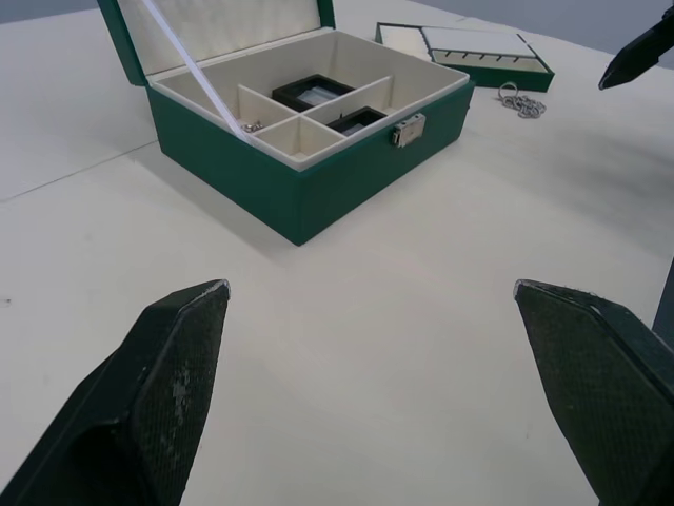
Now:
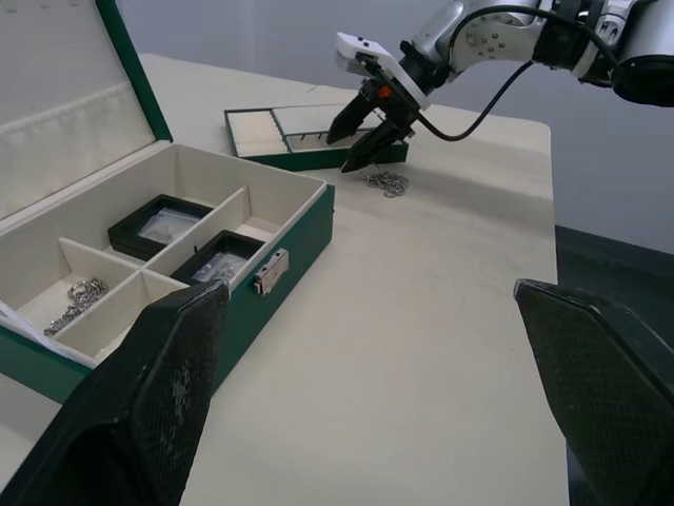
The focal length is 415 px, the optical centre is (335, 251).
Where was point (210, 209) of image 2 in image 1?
[358, 88]
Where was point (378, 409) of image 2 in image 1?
[476, 261]
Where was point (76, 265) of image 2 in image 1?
[245, 111]
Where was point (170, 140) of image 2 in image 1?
[333, 27]
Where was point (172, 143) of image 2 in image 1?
[334, 30]
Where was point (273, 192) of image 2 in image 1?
[415, 83]
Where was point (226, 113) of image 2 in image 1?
[379, 25]
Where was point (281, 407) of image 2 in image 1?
[393, 239]
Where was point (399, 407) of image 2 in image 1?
[496, 265]
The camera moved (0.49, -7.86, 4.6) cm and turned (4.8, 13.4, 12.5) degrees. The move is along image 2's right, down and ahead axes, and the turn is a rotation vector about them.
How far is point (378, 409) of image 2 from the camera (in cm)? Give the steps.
Same point in image 1: (476, 261)
Lens distortion: small
Without the rotation = (476, 261) rotated by (-4.8, -13.4, -12.5) degrees = (377, 275)
Disparity in y = 275 − 409 = -134 px
Pixels from centre = 275 − 251 = 24 px
Depth = (focal length × move down − pixels from centre × move ahead) ÷ disparity = (415 × (-7.86) − 24 × 4.6) ÷ (-134) = (-3261.9 − 110.4) ÷ (-134) = -3372.3 ÷ (-134) = 25.2 cm
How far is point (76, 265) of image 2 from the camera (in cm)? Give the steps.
Same point in image 1: (245, 111)
Lens distortion: small
Without the rotation = (245, 111) rotated by (-4.8, -13.4, -12.5) degrees = (113, 173)
Disparity in y = 173 − 265 = -92 px
Pixels from centre = 173 − 251 = -78 px
Depth = (focal length × move down − pixels from centre × move ahead) ÷ disparity = (415 × (-7.86) − (-78) × 4.6) ÷ (-92) = (-3261.9 − (-358.8)) ÷ (-92) = -2903.1 ÷ (-92) = 31.6 cm
